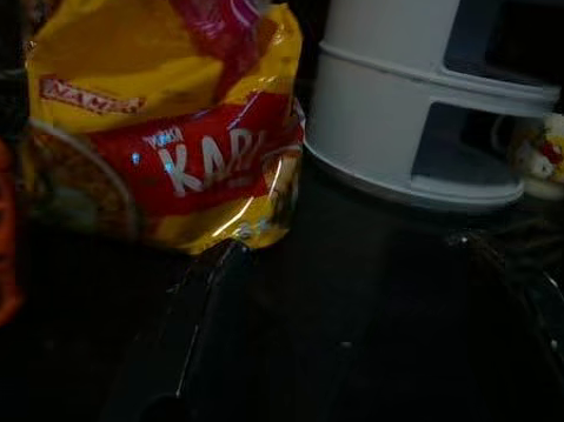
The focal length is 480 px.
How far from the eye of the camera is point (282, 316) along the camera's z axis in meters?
0.27

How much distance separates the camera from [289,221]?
1.114 feet

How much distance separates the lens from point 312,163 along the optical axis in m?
0.52

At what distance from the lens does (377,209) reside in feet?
1.45

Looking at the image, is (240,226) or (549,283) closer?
(549,283)

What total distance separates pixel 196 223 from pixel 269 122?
0.08 m

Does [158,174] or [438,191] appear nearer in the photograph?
[158,174]

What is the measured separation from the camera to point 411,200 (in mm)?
448

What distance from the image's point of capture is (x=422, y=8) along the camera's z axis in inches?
15.06

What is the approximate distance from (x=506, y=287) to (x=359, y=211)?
354 millimetres

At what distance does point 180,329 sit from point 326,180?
1.386ft

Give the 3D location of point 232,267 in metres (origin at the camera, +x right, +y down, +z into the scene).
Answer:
(-0.009, 0.011, 0.092)

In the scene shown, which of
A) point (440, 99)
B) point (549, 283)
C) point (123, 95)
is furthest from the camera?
point (440, 99)

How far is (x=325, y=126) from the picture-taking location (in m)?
0.48

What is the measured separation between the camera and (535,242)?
0.42 m

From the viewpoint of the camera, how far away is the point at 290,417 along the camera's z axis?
208 millimetres

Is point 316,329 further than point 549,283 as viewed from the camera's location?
Yes

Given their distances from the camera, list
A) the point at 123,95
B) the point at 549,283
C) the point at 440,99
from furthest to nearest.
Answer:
the point at 440,99
the point at 123,95
the point at 549,283

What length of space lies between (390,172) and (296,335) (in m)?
0.23

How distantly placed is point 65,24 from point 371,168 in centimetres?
28.8

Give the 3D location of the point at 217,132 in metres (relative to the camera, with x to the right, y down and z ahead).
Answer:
(-0.037, -0.046, 0.280)

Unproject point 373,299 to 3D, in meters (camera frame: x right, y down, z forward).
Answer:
(0.058, 0.056, 0.302)

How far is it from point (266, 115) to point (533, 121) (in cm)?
35.8
